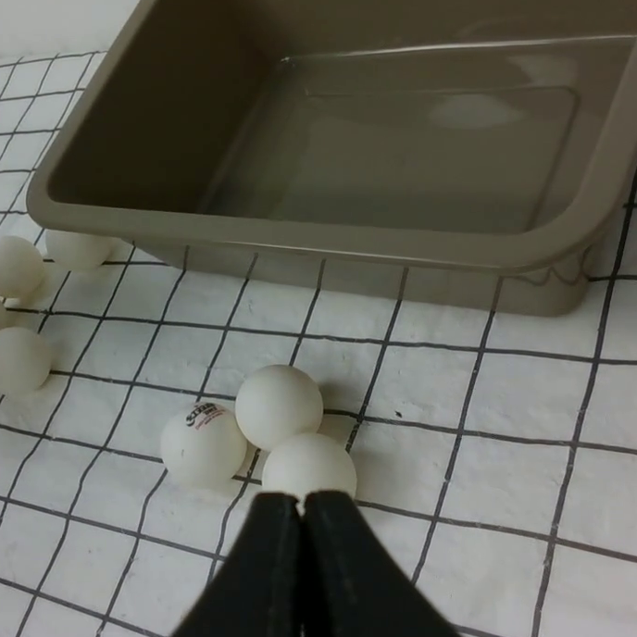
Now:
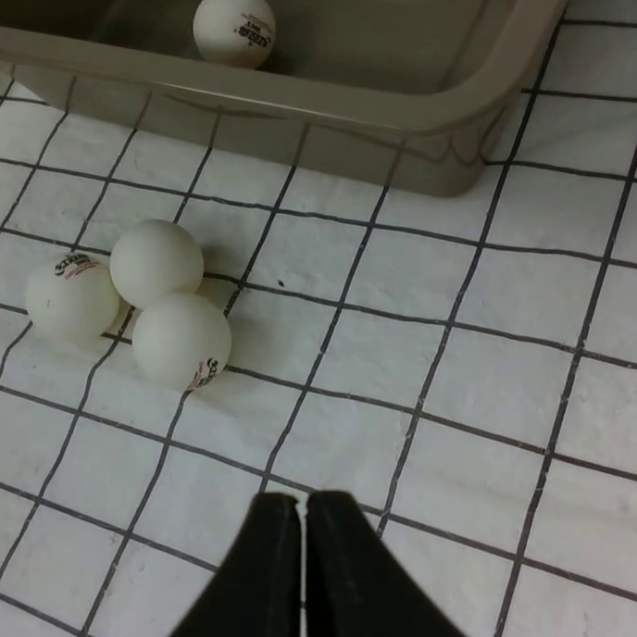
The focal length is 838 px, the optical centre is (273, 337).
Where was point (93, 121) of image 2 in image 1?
[209, 275]
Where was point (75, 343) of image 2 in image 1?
[208, 488]
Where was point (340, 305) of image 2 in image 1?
[459, 431]
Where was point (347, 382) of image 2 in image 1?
[476, 511]
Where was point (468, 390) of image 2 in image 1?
[602, 511]
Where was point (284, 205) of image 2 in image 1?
[394, 337]
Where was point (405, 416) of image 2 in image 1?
[541, 543]
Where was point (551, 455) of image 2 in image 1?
out of view
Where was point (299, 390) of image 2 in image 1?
[428, 521]
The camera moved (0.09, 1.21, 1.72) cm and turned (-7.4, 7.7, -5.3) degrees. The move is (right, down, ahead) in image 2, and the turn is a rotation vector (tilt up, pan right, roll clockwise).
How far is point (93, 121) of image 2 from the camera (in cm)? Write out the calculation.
Same point in image 1: (209, 275)
Lens distortion: small
With the camera's turn undone = (209, 275) rotated by (7.4, -7.7, 5.3) degrees = (103, 151)
Shift in y = 151 − 121 = 30 px
Pixels from centre = 151 − 337 = -186 px
Depth = (focal length × move down − pixels from centre × move ahead) / shift = (838 × 1.21 − (-186) × 1.72) / 30 = (1013.98 − (-319.92)) / 30 = 1333.9 / 30 = 44.5 cm
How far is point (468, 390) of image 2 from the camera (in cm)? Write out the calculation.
Same point in image 1: (602, 511)
Lens distortion: small
With the camera's turn undone = (602, 511) rotated by (7.4, -7.7, 5.3) degrees = (462, 418)
Shift in y = 418 − 390 = 28 px
Pixels from centre = 418 − 337 = 81 px
Depth = (focal length × move down − pixels from centre × move ahead) / shift = (838 × 1.21 − 81 × 1.72) / 28 = (1013.98 − 139.32) / 28 = 874.66 / 28 = 31.2 cm
